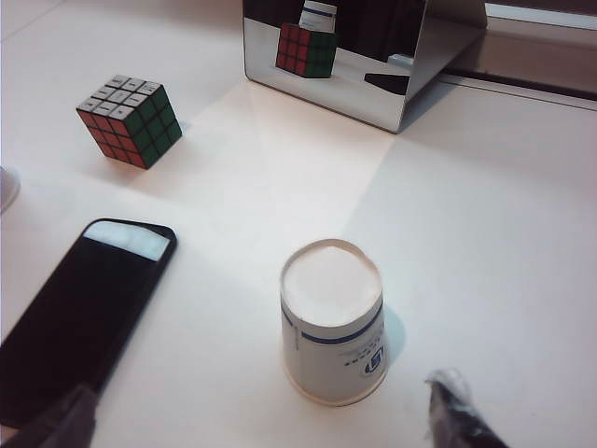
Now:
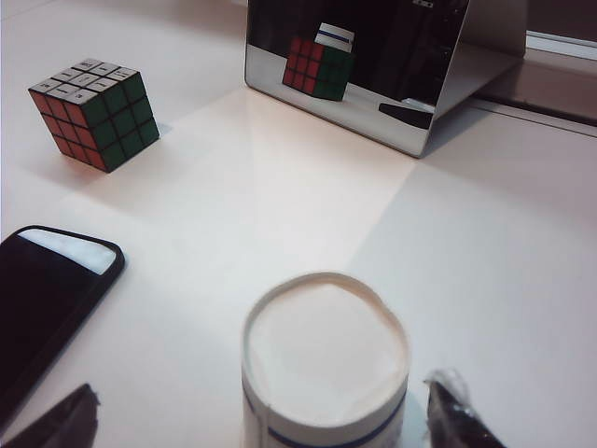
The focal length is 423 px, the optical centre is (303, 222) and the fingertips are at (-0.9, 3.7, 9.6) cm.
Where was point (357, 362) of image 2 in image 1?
[351, 290]
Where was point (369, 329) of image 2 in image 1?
[357, 271]
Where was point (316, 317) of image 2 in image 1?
[324, 267]
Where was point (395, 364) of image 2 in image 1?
[373, 289]
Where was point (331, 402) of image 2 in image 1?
[337, 313]
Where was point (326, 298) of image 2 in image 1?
[330, 255]
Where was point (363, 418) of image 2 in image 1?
[356, 320]
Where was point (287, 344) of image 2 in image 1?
[308, 284]
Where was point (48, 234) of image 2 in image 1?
[115, 224]
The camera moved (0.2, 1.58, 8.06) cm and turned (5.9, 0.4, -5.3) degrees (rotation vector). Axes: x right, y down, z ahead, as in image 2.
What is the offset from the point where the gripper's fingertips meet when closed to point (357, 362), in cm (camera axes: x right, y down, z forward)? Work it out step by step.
Same point in image 1: (351, 290)
Lens distortion: small
Without the rotation = (351, 290) rotated by (-5.9, -0.4, 5.3) degrees = (340, 340)
Shift in y = 340 - 362 = -22 px
Pixels from centre = 340 - 222 = 118 px
Depth = (focal length * move down - pixels from centre * move ahead) / shift = (423 * 1.58 - 118 * 8.06) / (-22) = (668.34 - 951.08) / (-22) = -282.74 / (-22) = 12.9 cm
Right of the camera = (x - centre x) * depth / focal length = (357 - 303) * 12.9 / 423 = 1.6 cm
Down from the camera = (y - centre y) * depth / focal length = (362 - 222) * 12.9 / 423 = 4.3 cm
From the fingertips = (right, down, depth) - fingertips = (1.6, 4.3, 12.9) - (-0.9, 3.7, 9.6) = (2.5, 0.6, 3.3) cm
Between the fingers? no
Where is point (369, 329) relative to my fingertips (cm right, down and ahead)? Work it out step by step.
Same point in image 1: (357, 271)
Lens distortion: small
Without the rotation = (357, 271) rotated by (-5.9, -0.4, 5.3) degrees = (348, 320)
Shift in x = 348 - 369 = -21 px
Pixels from centre = 348 - 303 = 45 px
Depth = (focal length * move right - pixels from centre * move ahead) / shift = (423 * 0.2 - 45 * 8.06) / (-21) = (84.6 - 362.7) / (-21) = -278.1 / (-21) = 13.2 cm
Right of the camera = (x - centre x) * depth / focal length = (369 - 303) * 13.2 / 423 = 2.1 cm
Down from the camera = (y - centre y) * depth / focal length = (329 - 222) * 13.2 / 423 = 3.3 cm
From the fingertips = (right, down, depth) - fingertips = (2.1, 3.3, 13.2) - (-0.9, 3.7, 9.6) = (3.0, -0.4, 3.6) cm
Between the fingers? no
